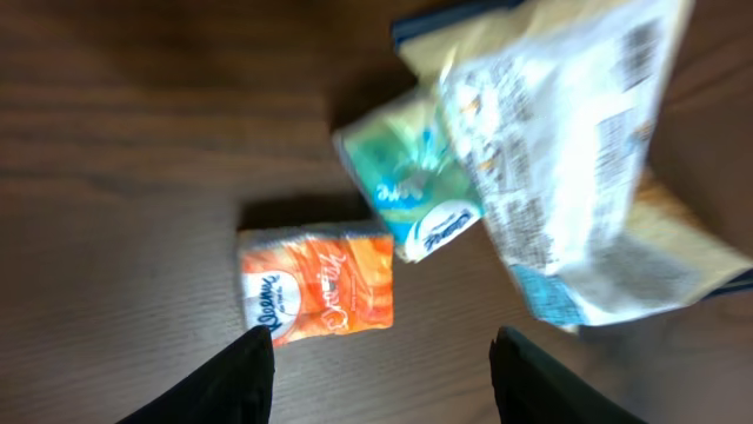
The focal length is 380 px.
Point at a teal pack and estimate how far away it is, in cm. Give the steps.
Pixel: (408, 176)
Edge pixels: (376, 110), (448, 241)
Apparent size = sqrt((448 - 376)^2 + (241 - 110)^2) = 149 px
Real size: about 7.2 cm
Depth = focal length * real size / apparent size = 380 * 7.2 / 149 = 18.4 cm
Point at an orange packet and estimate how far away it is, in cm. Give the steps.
Pixel: (314, 266)
Edge pixels: (243, 290), (390, 276)
Apparent size = sqrt((390 - 243)^2 + (290 - 276)^2) = 148 px
Real size: about 6.9 cm
Depth = focal length * real size / apparent size = 380 * 6.9 / 148 = 17.7 cm
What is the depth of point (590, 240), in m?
0.21
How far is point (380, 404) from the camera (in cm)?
24.4
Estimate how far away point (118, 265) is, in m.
0.17
